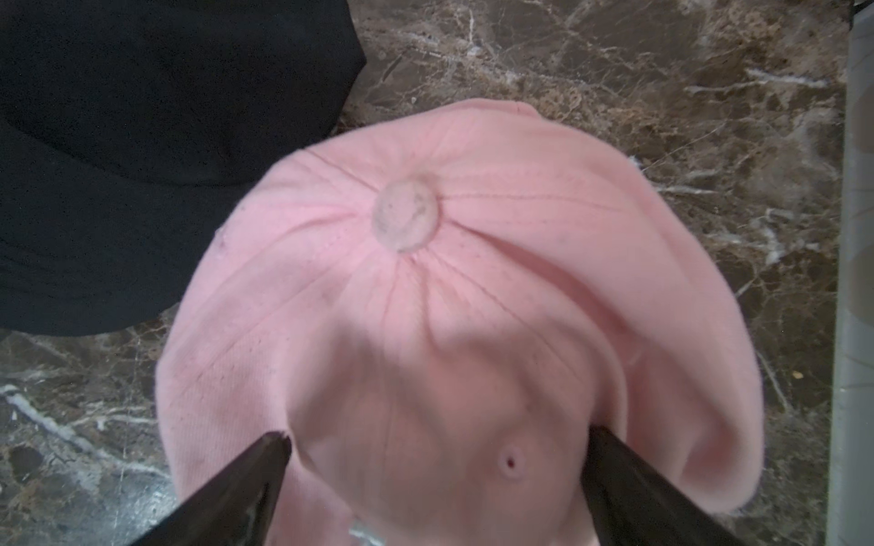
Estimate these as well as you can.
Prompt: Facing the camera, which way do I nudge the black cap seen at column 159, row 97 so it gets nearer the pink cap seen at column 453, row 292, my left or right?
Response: left

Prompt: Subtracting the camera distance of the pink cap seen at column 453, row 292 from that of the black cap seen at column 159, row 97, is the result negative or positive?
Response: positive

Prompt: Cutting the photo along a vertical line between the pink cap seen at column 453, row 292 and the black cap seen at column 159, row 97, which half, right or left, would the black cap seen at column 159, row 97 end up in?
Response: left

